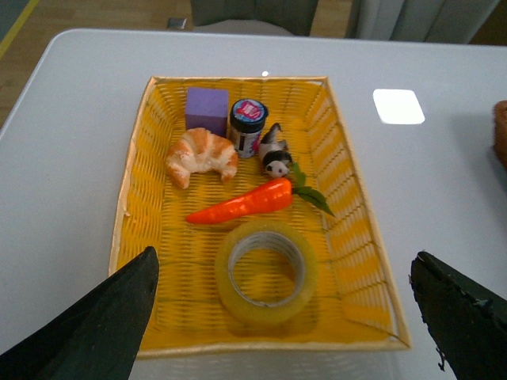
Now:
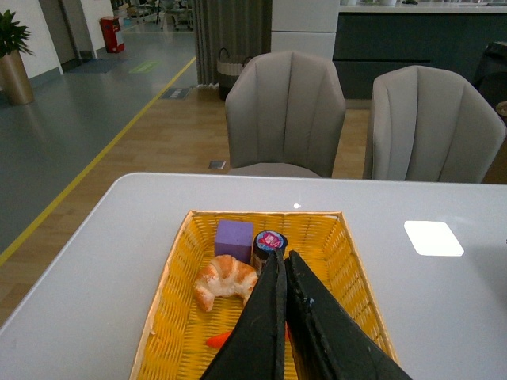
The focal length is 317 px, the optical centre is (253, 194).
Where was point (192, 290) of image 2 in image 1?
[164, 168]
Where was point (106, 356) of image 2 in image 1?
[82, 237]
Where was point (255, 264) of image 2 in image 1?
[232, 137]
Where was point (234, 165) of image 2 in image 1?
[197, 22]
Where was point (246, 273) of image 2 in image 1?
[223, 147]
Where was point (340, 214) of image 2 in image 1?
[325, 80]
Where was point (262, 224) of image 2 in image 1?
[238, 92]
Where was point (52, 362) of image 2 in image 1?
[25, 246]
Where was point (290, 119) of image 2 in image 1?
out of view
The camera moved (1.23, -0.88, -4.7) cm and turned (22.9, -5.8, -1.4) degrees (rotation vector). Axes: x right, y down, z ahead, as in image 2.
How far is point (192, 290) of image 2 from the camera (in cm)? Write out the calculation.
Match in image 1: (164, 168)
Lens distortion: small
Corrected for the turn = (164, 168) rotated by (-22.9, 5.8, 1.4) degrees = (194, 296)
Parallax in y = 296 - 290 = 6 px, too small to triangulate
Depth by eye ≈ 48.2 cm
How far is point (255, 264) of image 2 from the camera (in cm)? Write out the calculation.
Match in image 1: (232, 137)
Lens distortion: small
Corrected for the turn = (232, 137) rotated by (-22.9, 5.8, 1.4) degrees = (264, 265)
Parallax in x = 264 - 255 = 9 px, too small to triangulate
Depth by eye ≈ 47.8 cm
